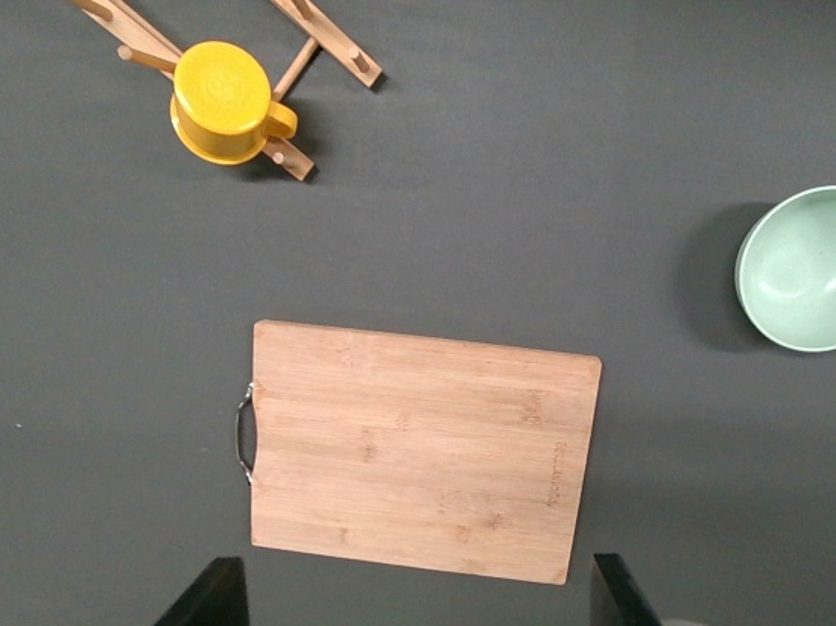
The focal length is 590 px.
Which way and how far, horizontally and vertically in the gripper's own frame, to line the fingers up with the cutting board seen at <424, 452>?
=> Left by 2 cm, down by 5 cm.
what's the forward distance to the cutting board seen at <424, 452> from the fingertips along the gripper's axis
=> About 41 cm.
